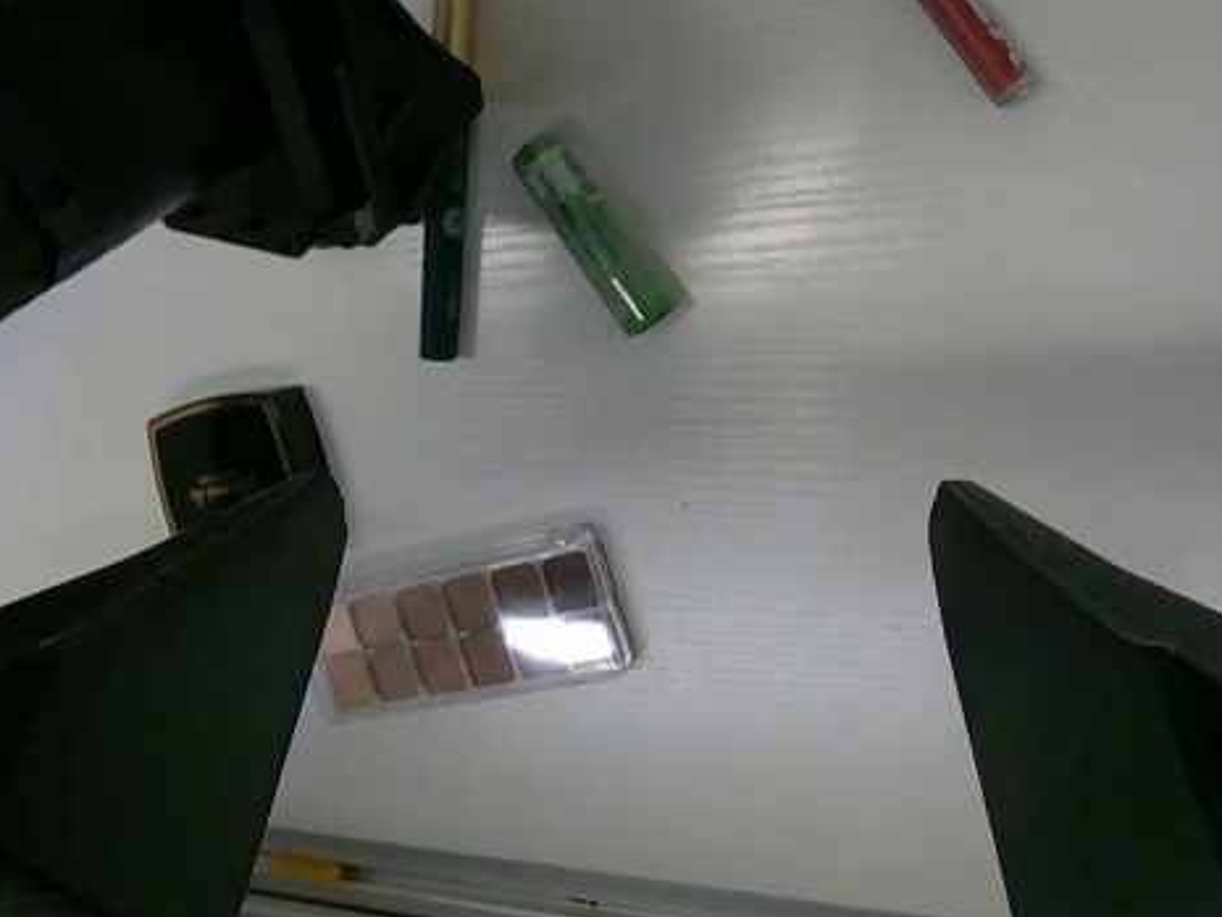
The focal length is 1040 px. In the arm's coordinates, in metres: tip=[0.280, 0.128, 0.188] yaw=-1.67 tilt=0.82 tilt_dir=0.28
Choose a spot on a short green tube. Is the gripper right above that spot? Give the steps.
Short green tube: at (600, 235)
Going straight down, the gripper lands at: (865, 366)
Offset right in the image ≈ -0.081 m
Offset up in the image ≈ 0.038 m
Image right, in the arm's axes = (cos(yaw), sin(yaw)) = (cos(-1.67), sin(-1.67)) = (-0.099, -0.995)
Image up, in the arm's axes = (-sin(yaw), cos(yaw)) = (0.995, -0.099)
Move = offset right × image right + offset up × image up = -0.081 × (-0.099, -0.995) + 0.038 × (0.995, -0.099) = (0.046, 0.077) m
Goal = tip + move = (0.280, 0.128) + (0.046, 0.077) = (0.326, 0.205) m
Distance to move = √(0.046² + 0.077²) = 0.090 m
Lined up (within 0.02 m)? 0.090 ≥ 0.02, so no
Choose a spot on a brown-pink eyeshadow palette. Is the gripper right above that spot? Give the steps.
Brown-pink eyeshadow palette: at (479, 626)
Going straight down, the gripper lands at: (865, 366)
Offset right in the image ≈ -0.131 m
Offset up in the image ≈ -0.097 m
Image right, in the arm's axes = (cos(yaw), sin(yaw)) = (cos(-1.67), sin(-1.67)) = (-0.099, -0.995)
Image up, in the arm's axes = (-sin(yaw), cos(yaw)) = (0.995, -0.099)
Move = offset right × image right + offset up × image up = -0.131 × (-0.099, -0.995) + (-0.097) × (0.995, -0.099) = (-0.084, 0.140) m
Goal = tip + move = (0.280, 0.128) + (-0.084, 0.140) = (0.196, 0.268) m
Distance to move = √((-0.084)² + 0.140²) = 0.163 m
Lined up (within 0.02 m)? 0.163 ≥ 0.02, so no
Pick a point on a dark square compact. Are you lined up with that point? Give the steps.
Dark square compact: at (232, 450)
Going straight down, the gripper lands at: (865, 366)
Offset right in the image ≈ -0.223 m
Offset up in the image ≈ -0.038 m
Image right, in the arm's axes = (cos(yaw), sin(yaw)) = (cos(-1.67), sin(-1.67)) = (-0.099, -0.995)
Image up, in the arm's axes = (-sin(yaw), cos(yaw)) = (0.995, -0.099)
Move = offset right × image right + offset up × image up = -0.223 × (-0.099, -0.995) + (-0.038) × (0.995, -0.099) = (-0.016, 0.226) m
Goal = tip + move = (0.280, 0.128) + (-0.016, 0.226) = (0.264, 0.354) m
Distance to move = √((-0.016)² + 0.226²) = 0.227 m
Lined up (within 0.02 m)? 0.227 ≥ 0.02, so no
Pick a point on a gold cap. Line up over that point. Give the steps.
Gold cap: at (455, 3)
Going straight down, the gripper lands at: (865, 366)
Offset right in the image ≈ -0.130 m
Offset up in the image ≈ 0.112 m
Image right, in the arm's axes = (cos(yaw), sin(yaw)) = (cos(-1.67), sin(-1.67)) = (-0.099, -0.995)
Image up, in the arm's axes = (-sin(yaw), cos(yaw)) = (0.995, -0.099)
Move = offset right × image right + offset up × image up = -0.130 × (-0.099, -0.995) + 0.112 × (0.995, -0.099) = (0.124, 0.118) m
Goal = tip + move = (0.280, 0.128) + (0.124, 0.118) = (0.404, 0.246) m
Distance to move = √(0.124² + 0.118²) = 0.171 m
Already lined up (within 0.02 m)? 0.171 ≥ 0.02, so no
